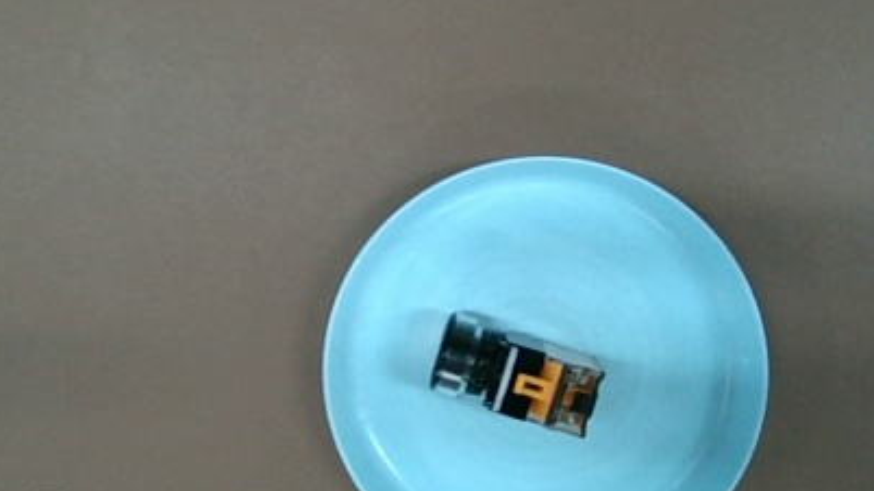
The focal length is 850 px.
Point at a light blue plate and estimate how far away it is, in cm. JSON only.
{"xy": [570, 250], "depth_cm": 36.5}
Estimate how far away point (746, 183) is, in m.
0.362
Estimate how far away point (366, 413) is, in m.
0.375
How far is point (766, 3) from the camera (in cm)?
35.6
